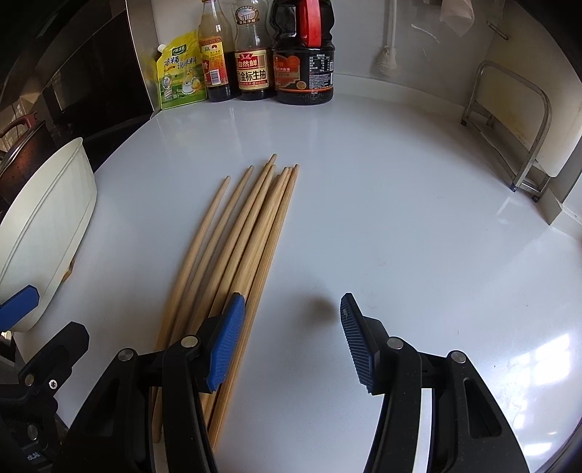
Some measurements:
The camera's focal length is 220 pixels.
Q1. please estimate depth for the point at 215,88
(A) 585mm (B) 320mm
A1. B

Q2. How far does the point at 313,105 lie from the point of view of this shot?
(A) 431mm (B) 306mm
A2. B

Q3. Of the point at 215,112 and the point at 306,60, which sits deeper in the scene?
(A) the point at 215,112 (B) the point at 306,60
A3. A

Q4. distance camera the point at 331,83
(A) 541mm (B) 83mm (C) 289mm (D) 155mm
A4. C

Q5. Which is nearer to us in this shot, the point at 459,236 or the point at 253,74?
(A) the point at 459,236 (B) the point at 253,74
A5. A

Q6. Next, the distance between the point at 215,88 and the point at 306,60.
(A) 398mm (B) 183mm (C) 84mm
A6. B

